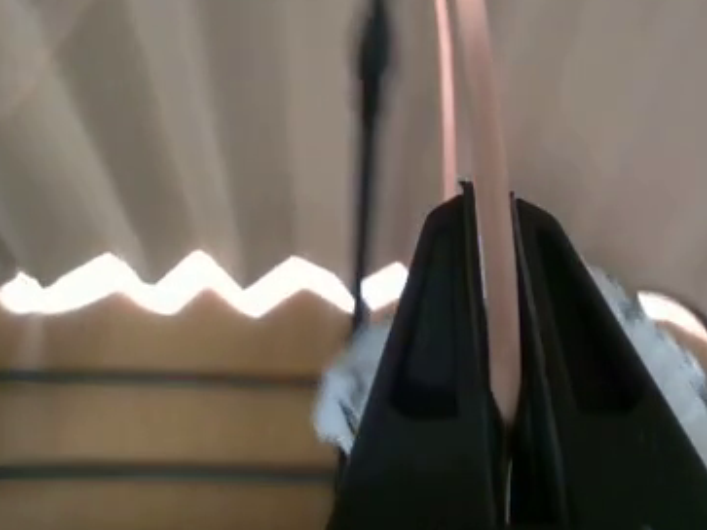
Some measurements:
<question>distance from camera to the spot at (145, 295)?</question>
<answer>48.9 in or so.</answer>
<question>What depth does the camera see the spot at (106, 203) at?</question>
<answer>Looks like 45.5 in.</answer>
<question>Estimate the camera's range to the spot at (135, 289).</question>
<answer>49.2 in, roughly.</answer>
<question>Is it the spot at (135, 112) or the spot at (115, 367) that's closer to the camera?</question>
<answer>It looks like the spot at (135, 112) is nearer.</answer>
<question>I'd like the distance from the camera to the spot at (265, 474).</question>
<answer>42.7 in from the camera.</answer>
